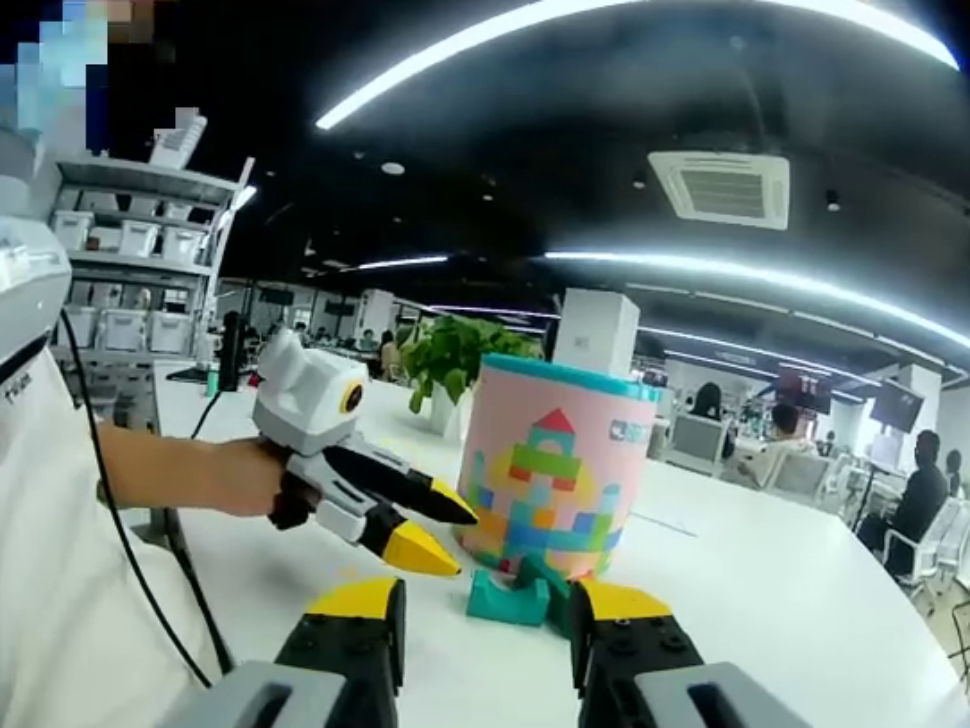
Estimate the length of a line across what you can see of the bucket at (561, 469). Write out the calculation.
Actual size ≈ 18.0 cm
Opposite edges: (462, 451), (635, 488)
Size in the image = √((635 − 462)² + (488 − 451)²) = 177 px
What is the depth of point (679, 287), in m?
4.427
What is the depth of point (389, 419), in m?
1.002
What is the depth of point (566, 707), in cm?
17.5
